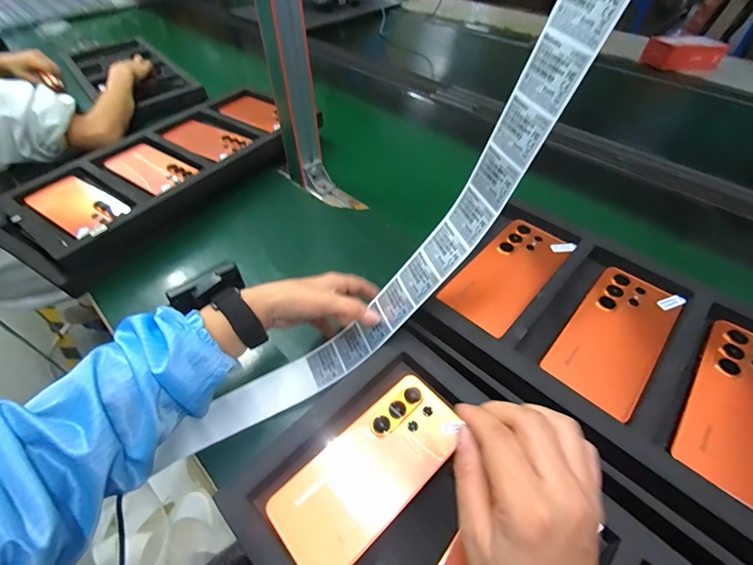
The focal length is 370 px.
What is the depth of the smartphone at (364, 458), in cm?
31.2
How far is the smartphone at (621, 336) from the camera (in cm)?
35.3
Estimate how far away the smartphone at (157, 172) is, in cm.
60.6
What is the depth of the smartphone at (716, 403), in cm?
30.5
